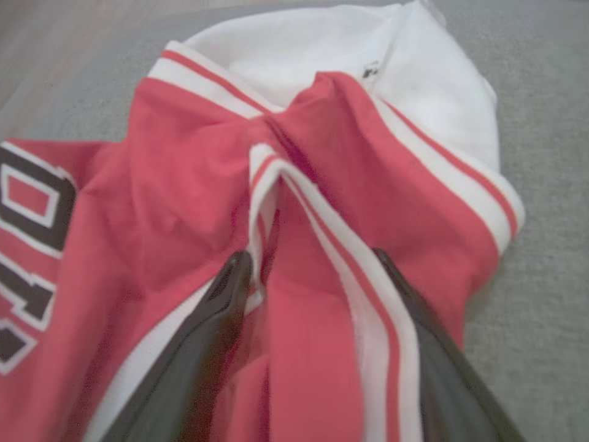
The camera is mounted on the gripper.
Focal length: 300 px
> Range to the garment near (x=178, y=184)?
about 9.8 cm
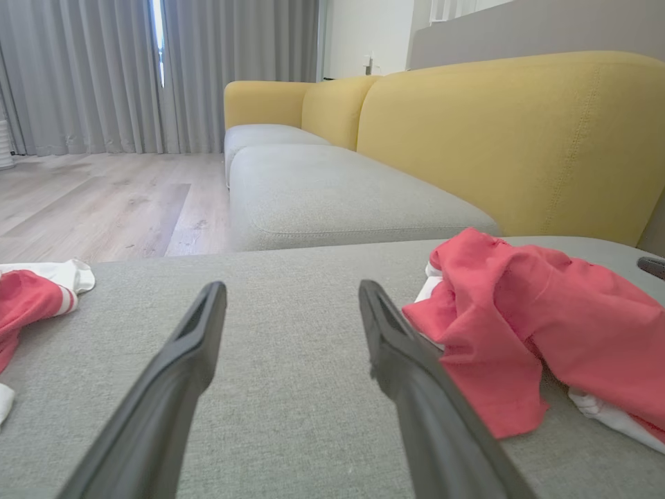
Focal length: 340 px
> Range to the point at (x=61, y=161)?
about 269.1 cm
